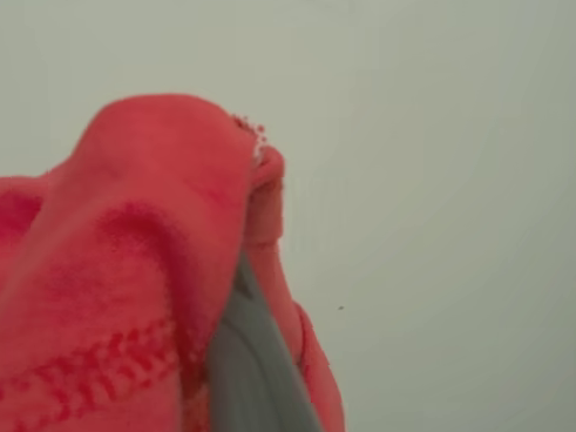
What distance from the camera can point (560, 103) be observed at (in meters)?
0.570

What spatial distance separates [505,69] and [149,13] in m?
0.325

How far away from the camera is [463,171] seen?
0.580 metres

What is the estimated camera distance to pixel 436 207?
0.589m

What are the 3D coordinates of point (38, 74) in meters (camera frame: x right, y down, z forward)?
(-0.215, -0.123, 0.461)

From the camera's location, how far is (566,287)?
0.654 metres

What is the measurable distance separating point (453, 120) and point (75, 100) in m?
0.348

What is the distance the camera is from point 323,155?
0.543 meters

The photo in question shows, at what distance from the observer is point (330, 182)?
21.82 inches

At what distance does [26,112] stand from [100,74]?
0.074m

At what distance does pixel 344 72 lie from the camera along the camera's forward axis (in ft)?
1.701

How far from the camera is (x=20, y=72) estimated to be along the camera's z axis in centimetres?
45.7

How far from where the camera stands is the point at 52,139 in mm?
482

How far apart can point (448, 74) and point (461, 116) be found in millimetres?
44

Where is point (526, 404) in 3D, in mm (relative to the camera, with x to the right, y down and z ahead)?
(269, 215, 700)

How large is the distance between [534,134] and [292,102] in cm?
23.8

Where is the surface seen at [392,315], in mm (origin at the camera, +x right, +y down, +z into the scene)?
(106, 103, 621)

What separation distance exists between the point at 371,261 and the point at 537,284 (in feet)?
0.615
